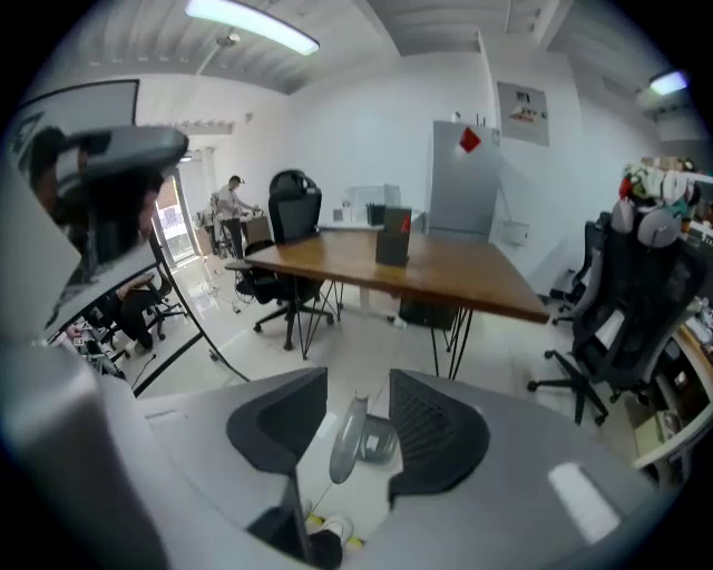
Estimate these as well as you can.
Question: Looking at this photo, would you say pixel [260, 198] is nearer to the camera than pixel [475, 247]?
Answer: No.

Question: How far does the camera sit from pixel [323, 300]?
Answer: I'd say 1.57m.

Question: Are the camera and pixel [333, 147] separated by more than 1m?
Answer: Yes.

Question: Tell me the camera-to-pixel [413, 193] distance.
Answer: I'd estimate 1.65m.

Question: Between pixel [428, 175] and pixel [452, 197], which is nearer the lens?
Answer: Should be pixel [452, 197].

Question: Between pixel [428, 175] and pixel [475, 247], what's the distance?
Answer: Roughly 1.07m.

